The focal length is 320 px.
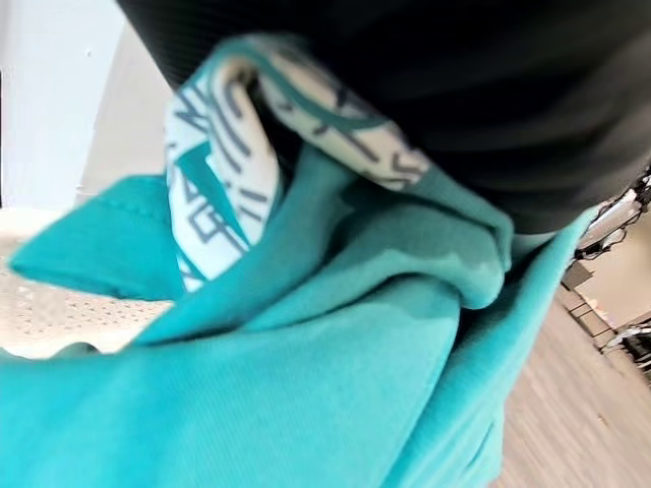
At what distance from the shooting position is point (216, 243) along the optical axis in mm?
70

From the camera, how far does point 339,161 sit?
0.207ft

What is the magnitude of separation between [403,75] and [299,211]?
0.030 meters

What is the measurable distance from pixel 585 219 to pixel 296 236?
72mm

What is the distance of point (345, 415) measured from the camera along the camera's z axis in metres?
0.062

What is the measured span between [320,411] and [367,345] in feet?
0.050

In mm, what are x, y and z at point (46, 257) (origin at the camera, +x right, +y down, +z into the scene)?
(-69, -1, 76)

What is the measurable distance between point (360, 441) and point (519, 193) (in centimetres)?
5.9

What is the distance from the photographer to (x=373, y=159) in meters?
0.061

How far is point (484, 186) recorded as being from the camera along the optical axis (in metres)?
0.065

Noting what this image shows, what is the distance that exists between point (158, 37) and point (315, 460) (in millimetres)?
92

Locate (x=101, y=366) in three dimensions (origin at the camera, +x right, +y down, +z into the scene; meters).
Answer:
(-0.044, 0.020, 0.061)

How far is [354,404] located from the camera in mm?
62

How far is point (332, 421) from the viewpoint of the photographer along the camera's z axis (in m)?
0.061

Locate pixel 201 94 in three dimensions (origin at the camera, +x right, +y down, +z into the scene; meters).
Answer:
(-0.025, -0.032, 0.061)

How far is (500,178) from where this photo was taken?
0.063m

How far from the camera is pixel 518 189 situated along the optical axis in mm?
64

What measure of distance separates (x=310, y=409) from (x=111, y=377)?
37mm
